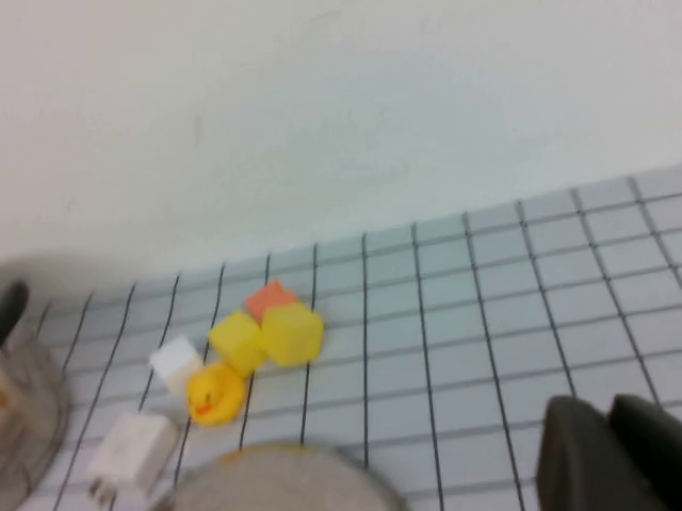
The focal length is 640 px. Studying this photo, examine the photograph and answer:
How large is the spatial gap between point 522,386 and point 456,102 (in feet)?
0.83

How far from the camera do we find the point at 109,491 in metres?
0.51

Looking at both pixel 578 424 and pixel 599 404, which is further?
pixel 599 404

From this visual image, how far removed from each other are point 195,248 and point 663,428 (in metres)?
0.62

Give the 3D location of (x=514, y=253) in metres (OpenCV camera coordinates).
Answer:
(0.169, -0.008, 0.597)

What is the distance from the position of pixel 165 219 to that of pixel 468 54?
1.094 ft

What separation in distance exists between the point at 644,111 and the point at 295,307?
0.36m

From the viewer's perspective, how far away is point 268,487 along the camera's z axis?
472 mm

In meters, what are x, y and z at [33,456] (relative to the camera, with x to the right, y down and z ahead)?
(-0.252, 0.164, 0.547)

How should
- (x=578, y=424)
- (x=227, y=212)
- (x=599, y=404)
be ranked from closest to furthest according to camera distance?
(x=578, y=424) → (x=599, y=404) → (x=227, y=212)

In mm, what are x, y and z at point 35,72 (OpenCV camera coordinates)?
(-248, -160, 543)

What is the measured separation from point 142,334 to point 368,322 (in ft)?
0.76

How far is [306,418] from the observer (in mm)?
521

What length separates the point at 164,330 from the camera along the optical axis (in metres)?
0.64

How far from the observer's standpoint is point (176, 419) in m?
0.55

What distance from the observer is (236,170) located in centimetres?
61.6

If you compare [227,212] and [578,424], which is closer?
[578,424]

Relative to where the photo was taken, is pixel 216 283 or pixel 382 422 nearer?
pixel 382 422

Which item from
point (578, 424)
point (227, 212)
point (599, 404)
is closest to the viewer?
point (578, 424)

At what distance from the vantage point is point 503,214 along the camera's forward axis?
2.103ft

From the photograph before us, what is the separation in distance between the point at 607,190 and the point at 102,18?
0.48 m

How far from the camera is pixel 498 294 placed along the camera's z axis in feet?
1.85

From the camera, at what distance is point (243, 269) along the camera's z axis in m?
0.68
